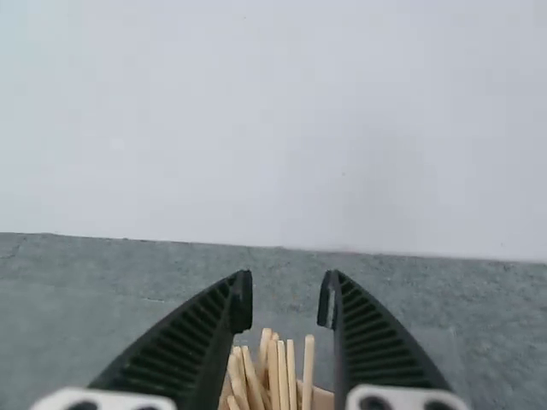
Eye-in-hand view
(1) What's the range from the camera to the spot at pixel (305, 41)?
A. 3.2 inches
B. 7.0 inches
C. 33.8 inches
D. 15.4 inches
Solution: D.
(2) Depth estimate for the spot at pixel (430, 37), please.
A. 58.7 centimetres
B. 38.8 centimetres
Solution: B.
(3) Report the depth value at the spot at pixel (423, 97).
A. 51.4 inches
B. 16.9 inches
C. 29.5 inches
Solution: B.
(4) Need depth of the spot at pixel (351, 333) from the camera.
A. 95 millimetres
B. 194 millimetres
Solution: A.
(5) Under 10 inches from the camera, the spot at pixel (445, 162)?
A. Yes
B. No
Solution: B.
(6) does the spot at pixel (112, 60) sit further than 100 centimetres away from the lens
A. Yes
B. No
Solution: B.
